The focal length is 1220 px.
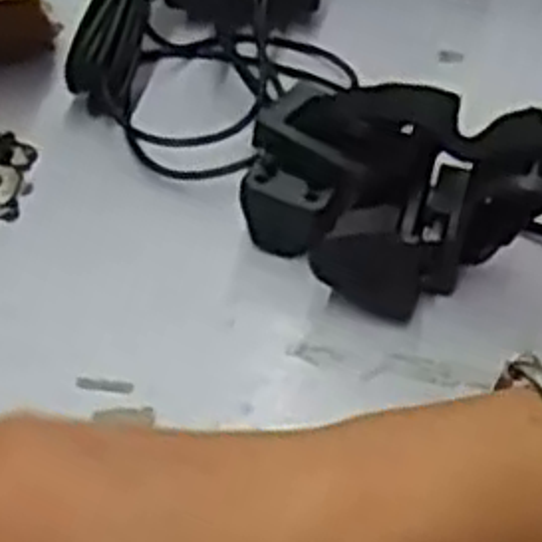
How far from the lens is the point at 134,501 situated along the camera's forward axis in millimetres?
260

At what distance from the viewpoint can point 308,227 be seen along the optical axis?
446 mm

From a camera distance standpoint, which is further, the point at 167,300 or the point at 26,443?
the point at 167,300

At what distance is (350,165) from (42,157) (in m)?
0.136

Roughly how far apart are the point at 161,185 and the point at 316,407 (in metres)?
0.125

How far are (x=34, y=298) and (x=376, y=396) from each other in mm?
128

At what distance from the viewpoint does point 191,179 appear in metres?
0.481

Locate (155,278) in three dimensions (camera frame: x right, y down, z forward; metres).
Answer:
(-0.042, 0.003, 0.454)

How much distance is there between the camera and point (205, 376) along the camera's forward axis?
16.34 inches

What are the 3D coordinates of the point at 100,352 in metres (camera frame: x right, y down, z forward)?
(-0.058, 0.028, 0.424)

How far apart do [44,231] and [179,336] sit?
7.5cm

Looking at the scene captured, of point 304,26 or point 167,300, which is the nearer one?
point 167,300

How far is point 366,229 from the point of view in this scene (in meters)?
0.421

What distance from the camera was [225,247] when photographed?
0.464 m

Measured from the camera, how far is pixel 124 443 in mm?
273

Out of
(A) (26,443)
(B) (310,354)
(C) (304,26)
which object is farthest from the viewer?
(C) (304,26)

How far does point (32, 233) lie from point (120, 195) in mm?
40

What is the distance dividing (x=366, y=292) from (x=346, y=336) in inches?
0.66

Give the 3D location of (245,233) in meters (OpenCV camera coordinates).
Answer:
(-0.010, -0.014, 0.462)

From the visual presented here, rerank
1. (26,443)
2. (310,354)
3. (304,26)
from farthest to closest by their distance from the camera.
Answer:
(304,26)
(310,354)
(26,443)

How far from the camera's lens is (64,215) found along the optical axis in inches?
18.78

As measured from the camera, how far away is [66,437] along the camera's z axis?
0.269 metres
